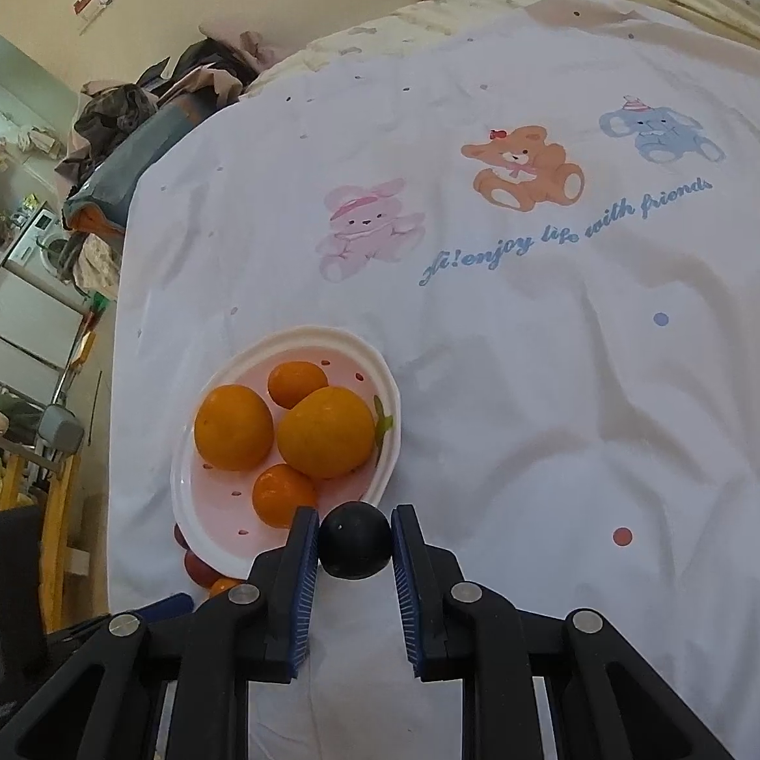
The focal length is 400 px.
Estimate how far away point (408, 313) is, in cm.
29.1
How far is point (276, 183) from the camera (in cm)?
46.3
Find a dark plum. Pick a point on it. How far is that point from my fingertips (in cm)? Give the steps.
Where the fingertips would meet: pixel (358, 528), depth ≈ 12.9 cm
Dark plum: pixel (354, 539), depth ≈ 11.1 cm
Forward = object depth − fingertip depth = 11.1 − 12.9 = -1.8 cm
Right of the fingertips ≈ -0.1 cm
Down from the fingertips ≈ -0.2 cm
Straight-line distance = √(forward² + right² + down²) = √((-1.8)² + (-0.1)² + (-0.2)²) = 1.8 cm
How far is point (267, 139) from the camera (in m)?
0.539
